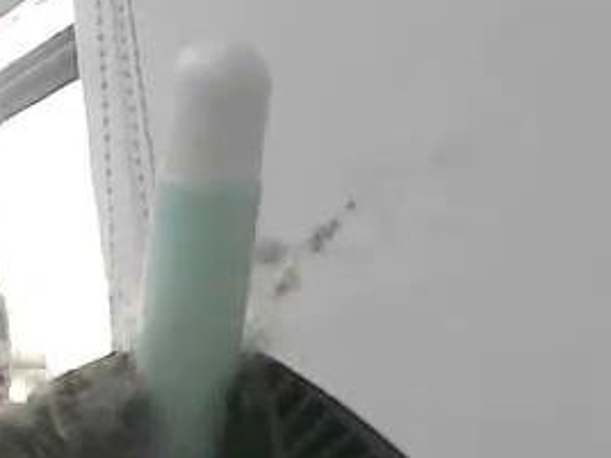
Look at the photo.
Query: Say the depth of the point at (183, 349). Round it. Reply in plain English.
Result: 5 inches.
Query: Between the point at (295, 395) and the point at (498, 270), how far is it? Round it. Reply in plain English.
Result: It's about 17 inches.
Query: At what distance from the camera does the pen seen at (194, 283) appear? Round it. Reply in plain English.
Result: The depth is 5 inches.
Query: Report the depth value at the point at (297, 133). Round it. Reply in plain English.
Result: Maybe 24 inches.
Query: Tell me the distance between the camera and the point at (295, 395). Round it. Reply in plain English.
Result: I'd say 5 inches.
